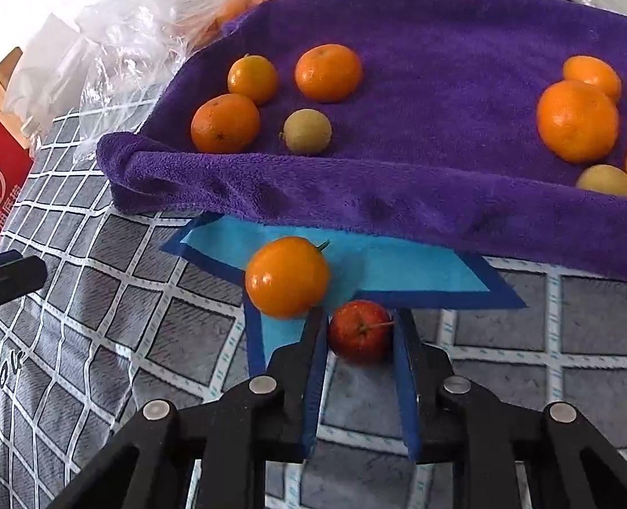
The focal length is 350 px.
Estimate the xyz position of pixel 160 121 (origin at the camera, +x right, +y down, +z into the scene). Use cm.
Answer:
(-9.9, -8.0, 19.4)

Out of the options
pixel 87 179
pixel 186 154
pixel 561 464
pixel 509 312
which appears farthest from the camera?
pixel 87 179

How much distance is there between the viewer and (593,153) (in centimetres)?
11.6

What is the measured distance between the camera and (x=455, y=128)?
0.163 metres

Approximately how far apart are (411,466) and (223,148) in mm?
175

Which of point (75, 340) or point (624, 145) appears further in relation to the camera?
point (75, 340)

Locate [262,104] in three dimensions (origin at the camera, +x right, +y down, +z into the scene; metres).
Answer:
(-0.035, -0.097, 0.214)

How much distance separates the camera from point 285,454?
0.228 feet

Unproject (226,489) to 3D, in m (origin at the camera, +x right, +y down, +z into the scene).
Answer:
(-0.017, 0.042, 0.051)

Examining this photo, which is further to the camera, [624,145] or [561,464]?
[624,145]

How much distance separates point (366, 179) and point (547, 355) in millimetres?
96

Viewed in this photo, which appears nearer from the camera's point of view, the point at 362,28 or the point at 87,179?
the point at 362,28

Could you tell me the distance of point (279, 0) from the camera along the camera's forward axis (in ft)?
0.825

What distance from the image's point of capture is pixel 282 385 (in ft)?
0.273

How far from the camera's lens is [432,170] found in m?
0.117

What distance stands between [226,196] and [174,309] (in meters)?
0.061

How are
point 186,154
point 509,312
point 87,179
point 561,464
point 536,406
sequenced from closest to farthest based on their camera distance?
1. point 561,464
2. point 536,406
3. point 509,312
4. point 186,154
5. point 87,179

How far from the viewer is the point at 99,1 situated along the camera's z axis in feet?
1.385

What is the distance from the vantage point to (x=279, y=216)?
16.1 cm

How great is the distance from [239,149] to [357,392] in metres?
0.141

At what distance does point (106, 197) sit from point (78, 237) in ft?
0.124

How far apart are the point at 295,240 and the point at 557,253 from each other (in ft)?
0.344

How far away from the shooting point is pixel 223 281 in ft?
0.535
